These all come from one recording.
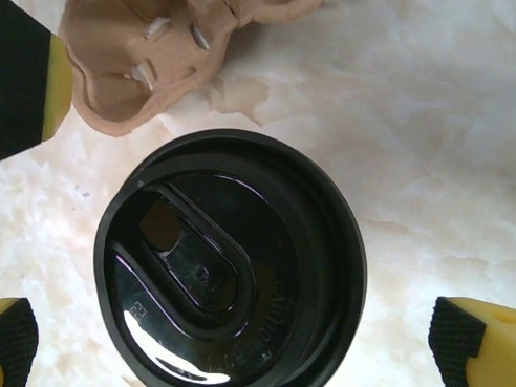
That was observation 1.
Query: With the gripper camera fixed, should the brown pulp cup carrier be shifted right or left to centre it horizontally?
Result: right
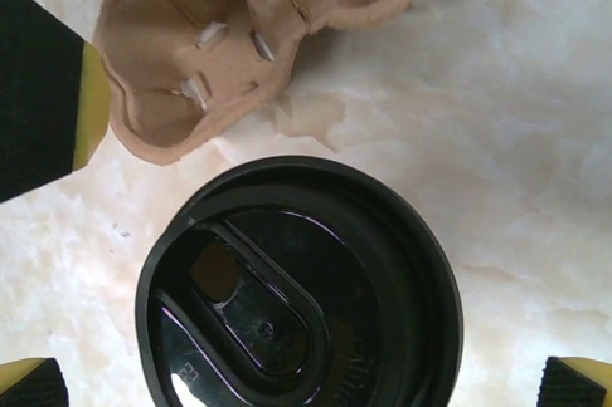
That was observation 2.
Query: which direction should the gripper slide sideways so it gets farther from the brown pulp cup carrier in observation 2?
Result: right
